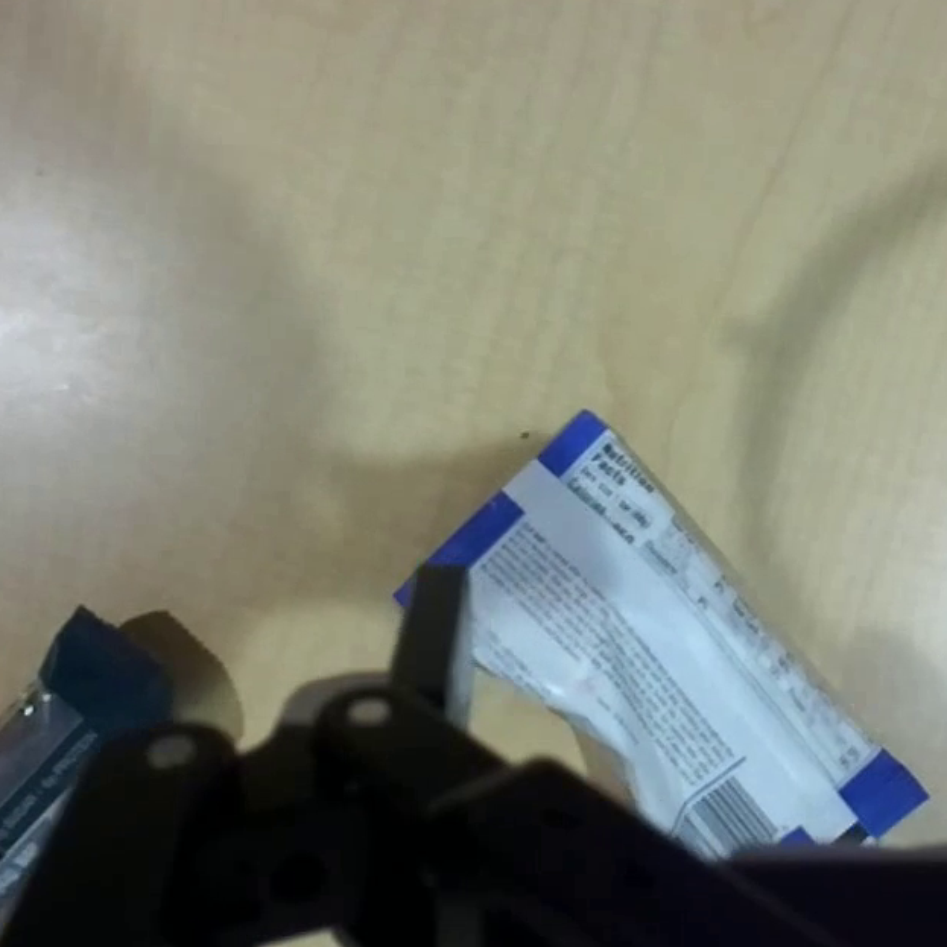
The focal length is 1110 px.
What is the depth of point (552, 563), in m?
0.29
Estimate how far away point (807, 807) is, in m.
0.29
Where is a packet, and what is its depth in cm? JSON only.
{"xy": [654, 636], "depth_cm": 28.4}
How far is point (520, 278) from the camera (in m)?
0.30
